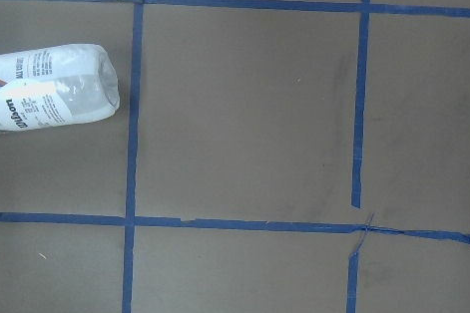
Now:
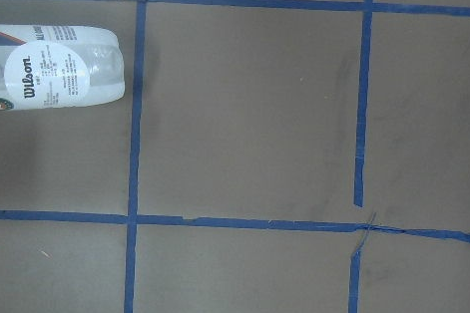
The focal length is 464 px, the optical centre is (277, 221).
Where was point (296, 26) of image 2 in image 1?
[294, 27]
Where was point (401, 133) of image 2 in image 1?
[399, 133]
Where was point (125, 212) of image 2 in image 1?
[122, 214]
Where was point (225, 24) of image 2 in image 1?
[222, 25]
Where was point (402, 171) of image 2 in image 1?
[400, 172]
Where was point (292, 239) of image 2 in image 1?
[290, 240]
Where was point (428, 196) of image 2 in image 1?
[426, 197]
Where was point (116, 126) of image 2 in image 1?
[113, 127]
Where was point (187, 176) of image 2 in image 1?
[184, 178]
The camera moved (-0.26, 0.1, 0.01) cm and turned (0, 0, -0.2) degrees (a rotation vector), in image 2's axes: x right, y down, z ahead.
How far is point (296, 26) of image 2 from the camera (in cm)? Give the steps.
Match in image 1: (294, 27)
Lens distortion: small
Without the rotation = (294, 27) rotated by (0, 0, 0.2) degrees = (295, 27)
Shift in x = 295 - 296 = -1 px, too small to triangulate
Estimated depth ≈ 49.5 cm
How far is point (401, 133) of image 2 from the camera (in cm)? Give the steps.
Match in image 1: (399, 133)
Lens distortion: small
Without the rotation = (399, 133) rotated by (0, 0, 0.2) degrees = (399, 133)
Shift in x = 399 - 401 = -2 px, too small to triangulate
Estimated depth ≈ 50.1 cm
